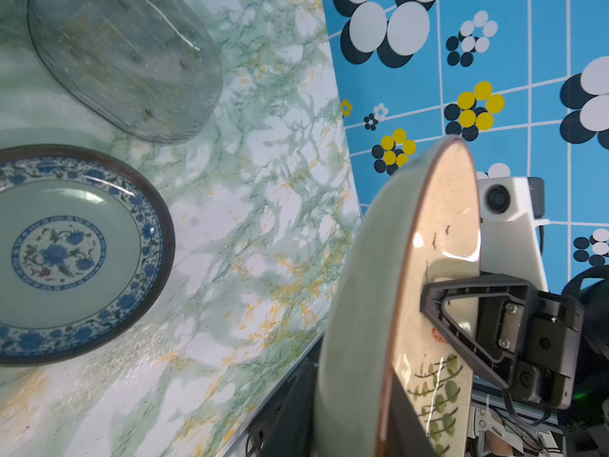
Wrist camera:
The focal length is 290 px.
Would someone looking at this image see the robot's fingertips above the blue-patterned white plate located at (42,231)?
No.
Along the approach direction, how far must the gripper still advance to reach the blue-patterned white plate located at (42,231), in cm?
Something like 13.2 centimeters.
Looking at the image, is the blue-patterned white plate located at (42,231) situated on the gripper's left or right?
Left, as far as I can tell.
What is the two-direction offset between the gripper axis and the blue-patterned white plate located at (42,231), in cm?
You'd move 22.8 centimeters left and 2.5 centimeters down.
